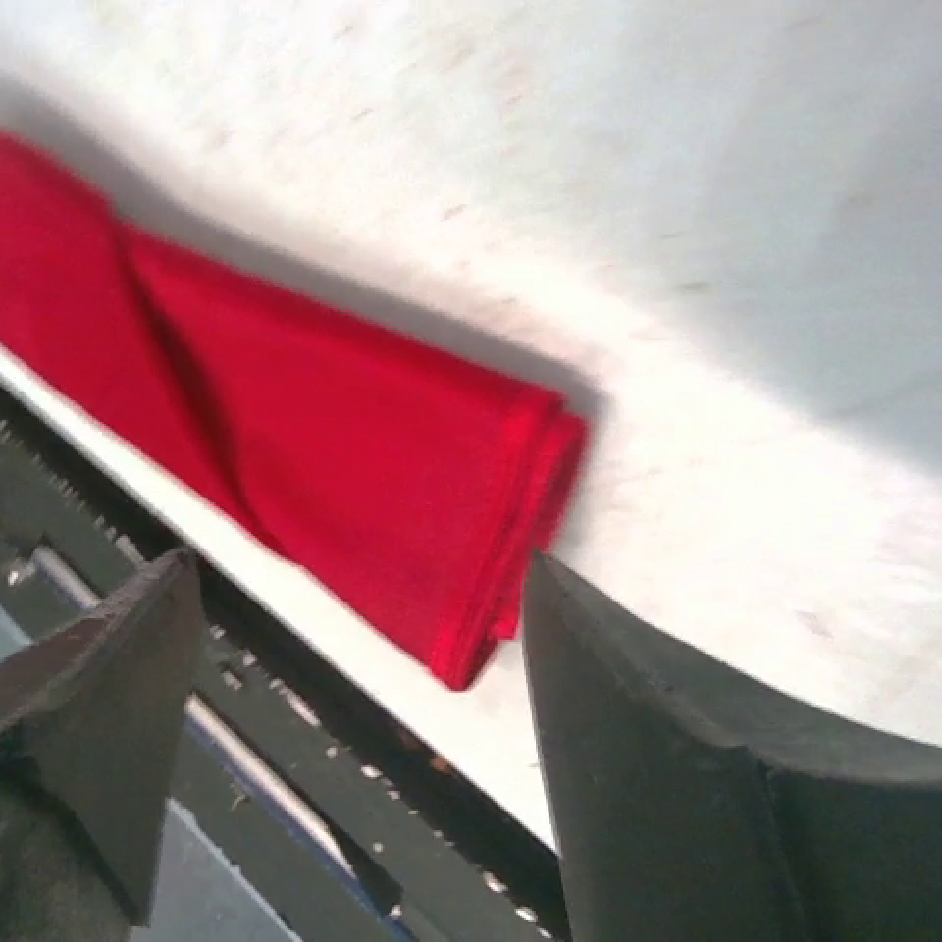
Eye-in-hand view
the red cloth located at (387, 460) sideways distance from gripper (inches; positive means right) = 0.3
